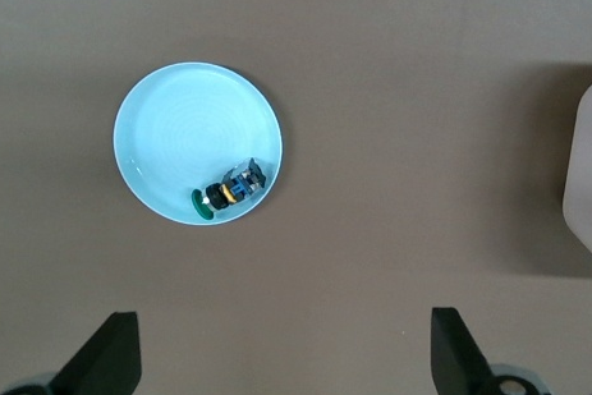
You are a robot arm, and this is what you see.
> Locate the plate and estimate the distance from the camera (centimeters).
[183, 132], 56.3 cm
